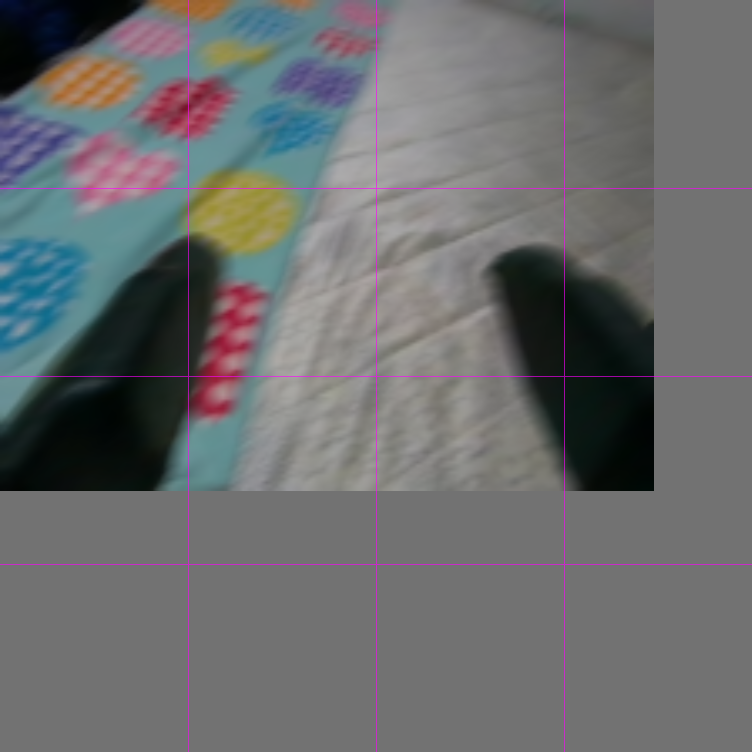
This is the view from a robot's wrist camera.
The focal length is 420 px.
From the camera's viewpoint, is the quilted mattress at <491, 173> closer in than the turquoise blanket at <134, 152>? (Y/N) N
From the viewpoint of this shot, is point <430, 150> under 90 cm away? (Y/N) Y
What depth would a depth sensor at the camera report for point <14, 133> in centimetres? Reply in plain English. 36.4 cm.
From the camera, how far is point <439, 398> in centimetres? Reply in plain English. Around 27.9 cm.
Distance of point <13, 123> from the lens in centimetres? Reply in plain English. Roughly 37.2 cm.
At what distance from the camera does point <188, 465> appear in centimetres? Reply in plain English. 22.9 cm from the camera.
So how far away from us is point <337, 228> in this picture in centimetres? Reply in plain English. Close to 36.2 cm.
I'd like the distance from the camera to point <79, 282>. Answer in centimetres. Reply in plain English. Roughly 28.4 cm.
